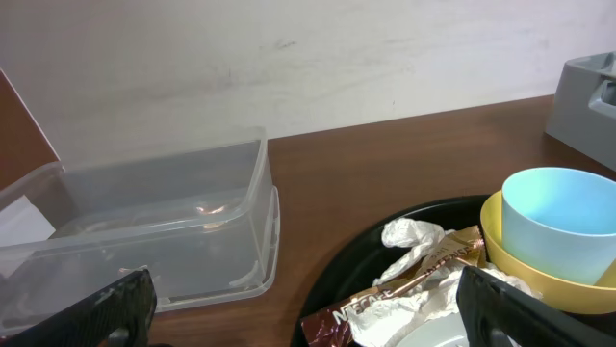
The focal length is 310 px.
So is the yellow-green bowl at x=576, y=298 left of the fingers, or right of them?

That's right.

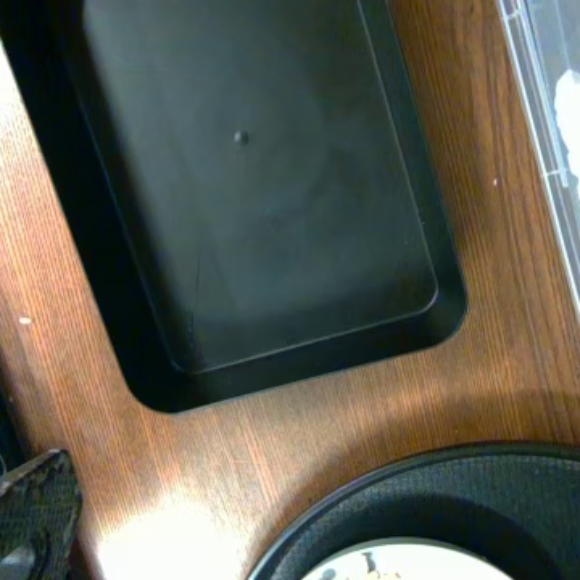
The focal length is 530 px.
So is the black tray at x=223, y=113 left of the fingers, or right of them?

That's left.

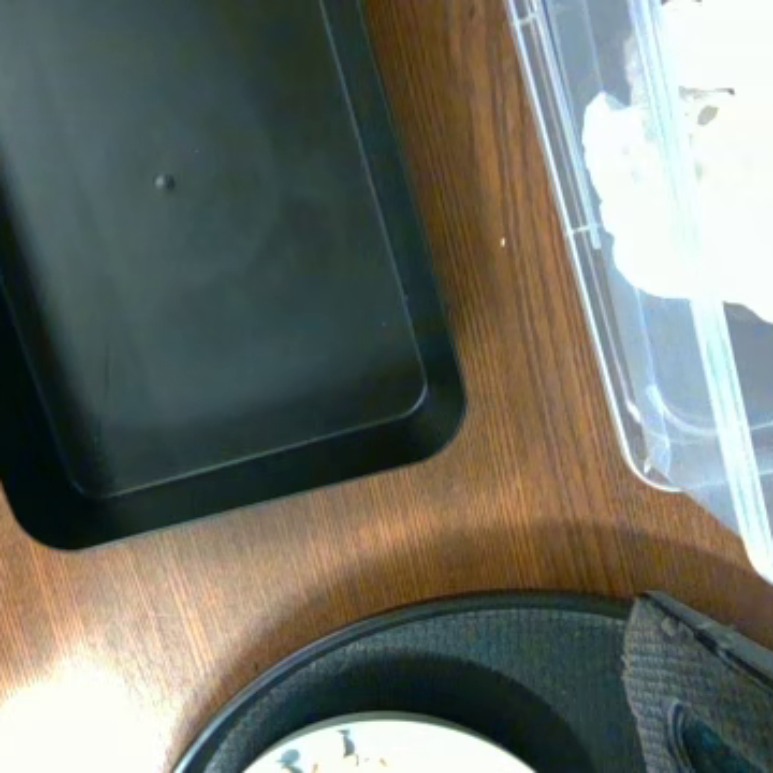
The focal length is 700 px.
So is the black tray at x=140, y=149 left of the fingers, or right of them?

That's left.

